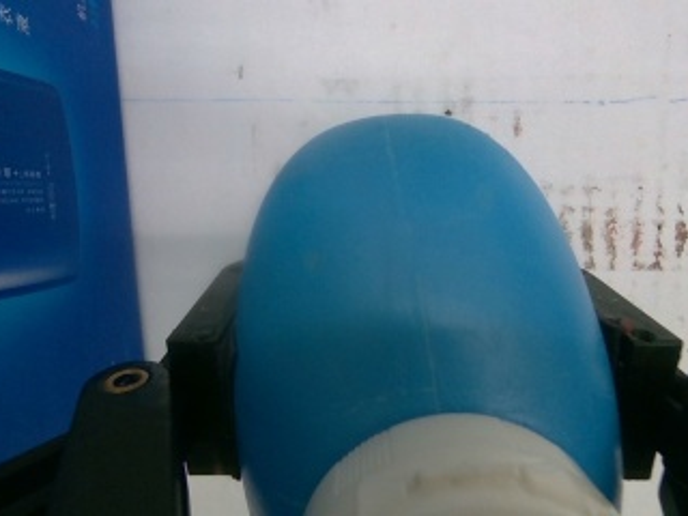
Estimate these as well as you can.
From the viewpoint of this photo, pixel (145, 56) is 20.7 cm away.
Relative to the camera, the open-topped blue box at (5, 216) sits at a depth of 13.8 cm.
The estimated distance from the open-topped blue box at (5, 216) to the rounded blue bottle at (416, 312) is 13.2 cm.
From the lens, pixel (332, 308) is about 7.2 cm away.
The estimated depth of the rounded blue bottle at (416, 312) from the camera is 6.9 cm.
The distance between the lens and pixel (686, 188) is 21.2 cm.
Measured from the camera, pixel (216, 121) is 21.1 cm away.
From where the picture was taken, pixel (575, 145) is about 21.0 cm away.
